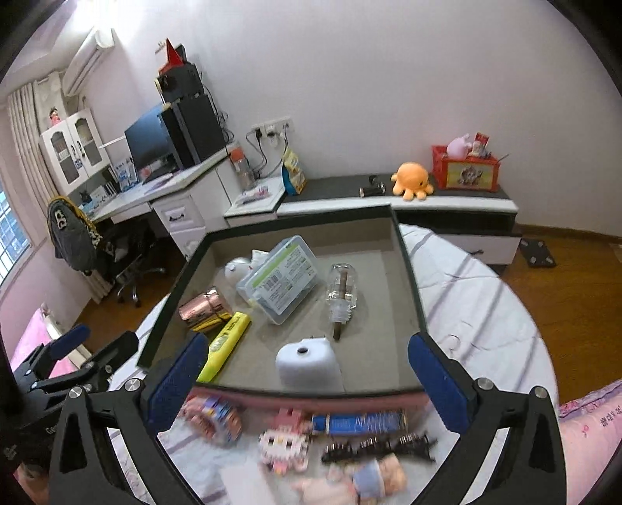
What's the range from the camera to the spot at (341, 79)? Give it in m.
0.905 m
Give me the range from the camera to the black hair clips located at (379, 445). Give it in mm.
140 mm
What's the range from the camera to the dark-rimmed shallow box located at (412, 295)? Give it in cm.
19.8 cm
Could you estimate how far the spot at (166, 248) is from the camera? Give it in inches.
79.5 in
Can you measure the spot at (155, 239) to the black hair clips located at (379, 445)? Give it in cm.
195.8 cm
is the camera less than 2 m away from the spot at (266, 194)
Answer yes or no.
yes
